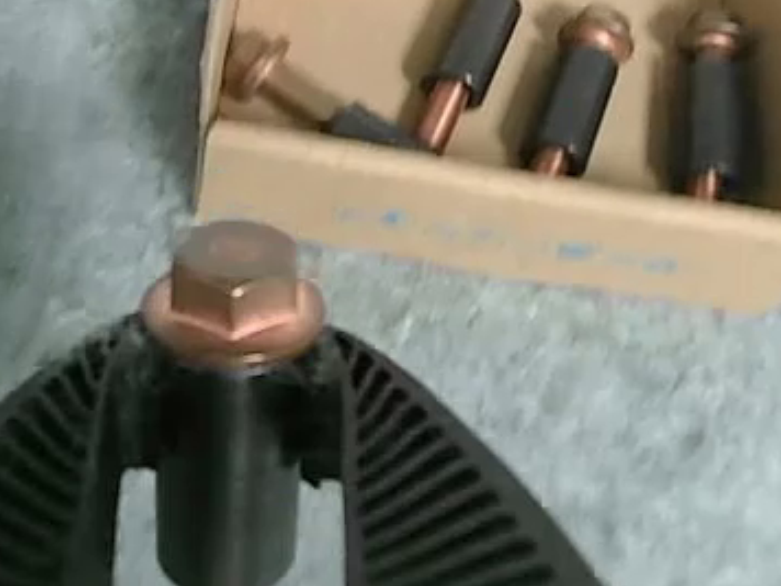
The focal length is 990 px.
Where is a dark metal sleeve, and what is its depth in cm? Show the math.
Location: (488, 23)
Edges: (454, 31), (504, 52)
Span in pixels = sqrt((504 - 454)**2 + (52 - 31)**2) = 54 px
Actual span ~ 1.5 cm
Distance = focal length * actual span / span in pixels = 990 * 1.5 / 54 = 27.5 cm
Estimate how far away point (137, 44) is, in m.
0.28
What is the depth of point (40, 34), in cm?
27.5
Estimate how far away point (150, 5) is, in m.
0.28
